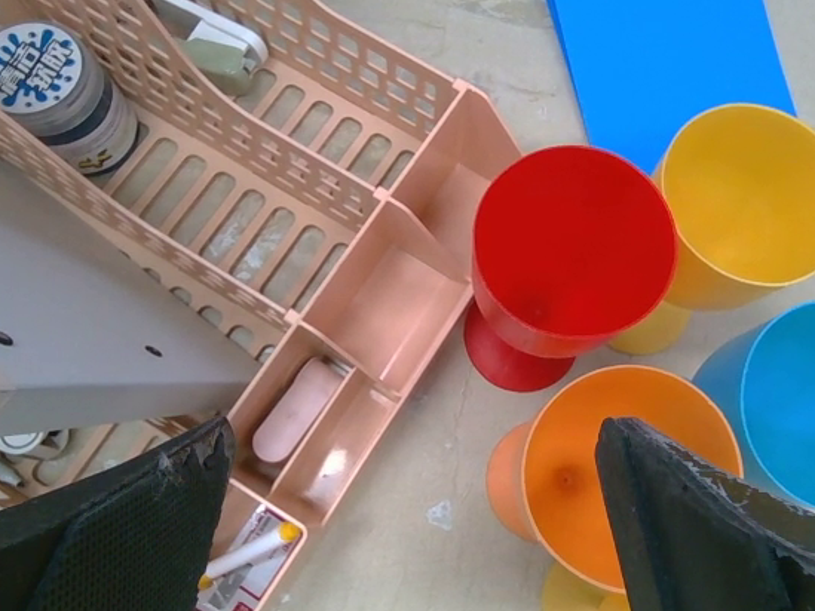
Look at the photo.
<question>Which way would you flick the yellow cup at (751, 180), right or left from the camera's view, to widen its gap to the red cup at (572, 272)?</question>
<answer>right</answer>
<question>Sweeping a sheet leftward across the whole view, which ends up covered first: the yellow cup at (751, 180) or the red cup at (572, 272)?</question>
<answer>the yellow cup</answer>
<question>Which vertical line of a 3x3 composition grid lies farther from the orange cup at (547, 488): right or left?</question>
<answer>left</answer>
<question>For 'the gripper does not have the orange cup at (547, 488) on its ___ side' to be accurate in the camera view, which word goes in the blank, right or left?</question>
<answer>left</answer>
<question>If this photo were flipped upside down, would the red cup at (572, 272) appear below the yellow cup at (751, 180)?</question>
<answer>no</answer>
